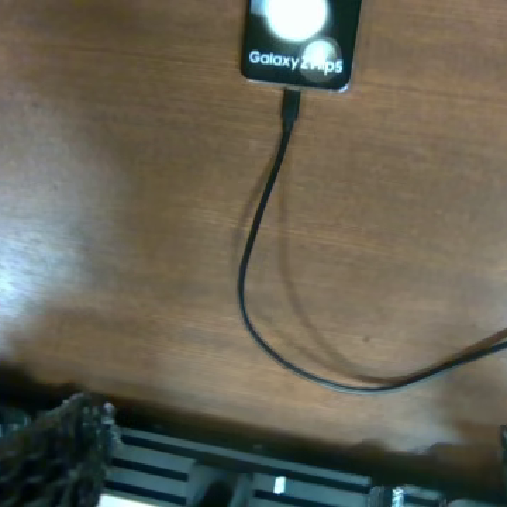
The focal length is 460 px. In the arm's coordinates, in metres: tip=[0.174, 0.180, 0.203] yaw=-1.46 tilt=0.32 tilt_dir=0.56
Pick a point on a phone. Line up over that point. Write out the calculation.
Phone: pixel (299, 41)
Where the gripper would land: (361, 259)
Offset right in the picture ≈ -0.041 m
Offset up in the picture ≈ 0.138 m
Picture right, in the arm's axes = (cos(yaw), sin(yaw)) = (cos(-1.46), sin(-1.46)) = (0.111, -0.994)
Picture up, in the arm's axes = (-sin(yaw), cos(yaw)) = (0.994, 0.111)
Move = offset right × picture right + offset up × picture up = -0.041 × (0.111, -0.994) + 0.138 × (0.994, 0.111) = (0.133, 0.056) m
Goal = tip + move = (0.174, 0.180) + (0.133, 0.056) = (0.307, 0.236) m
Length of the move = √(0.133² + 0.056²) = 0.144 m
Lined up already (within 0.02 m)? 0.144 ≥ 0.02, so no
